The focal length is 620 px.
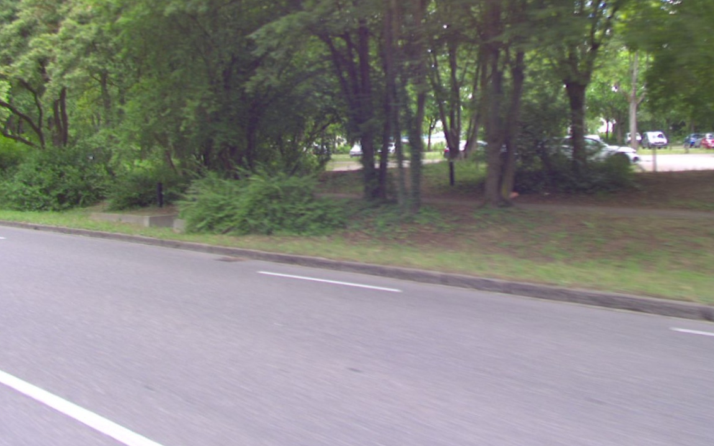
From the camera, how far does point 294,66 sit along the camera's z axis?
19048 mm

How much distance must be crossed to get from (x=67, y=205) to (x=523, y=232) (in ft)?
57.6

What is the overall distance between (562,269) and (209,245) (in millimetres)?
6986

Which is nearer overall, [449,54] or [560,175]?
[449,54]

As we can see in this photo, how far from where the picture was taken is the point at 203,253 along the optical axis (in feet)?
41.0

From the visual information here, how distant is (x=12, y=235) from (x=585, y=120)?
16737mm

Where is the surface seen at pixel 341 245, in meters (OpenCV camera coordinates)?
(-0.30, 0.41, 11.95)

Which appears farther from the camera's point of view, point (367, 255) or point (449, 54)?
point (449, 54)

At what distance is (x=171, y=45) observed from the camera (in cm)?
1474

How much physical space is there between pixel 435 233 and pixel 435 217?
722 mm

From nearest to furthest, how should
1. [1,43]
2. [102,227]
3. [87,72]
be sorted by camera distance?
1. [87,72]
2. [102,227]
3. [1,43]

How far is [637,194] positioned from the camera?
17308 mm

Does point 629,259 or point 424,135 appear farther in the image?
point 424,135

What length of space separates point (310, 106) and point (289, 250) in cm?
656

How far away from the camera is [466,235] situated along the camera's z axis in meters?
12.2

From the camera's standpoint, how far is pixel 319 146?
965 inches

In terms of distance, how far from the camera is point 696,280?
310 inches

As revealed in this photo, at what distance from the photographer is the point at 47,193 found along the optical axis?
22287 millimetres

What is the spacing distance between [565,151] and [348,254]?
34.2 ft

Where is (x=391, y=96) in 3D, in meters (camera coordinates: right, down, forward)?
(0.76, -2.70, 13.42)

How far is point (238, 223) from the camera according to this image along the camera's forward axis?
14250 millimetres

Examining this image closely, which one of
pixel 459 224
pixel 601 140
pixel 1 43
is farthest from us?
pixel 1 43

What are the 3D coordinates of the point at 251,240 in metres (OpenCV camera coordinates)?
(-2.28, 0.36, 13.51)
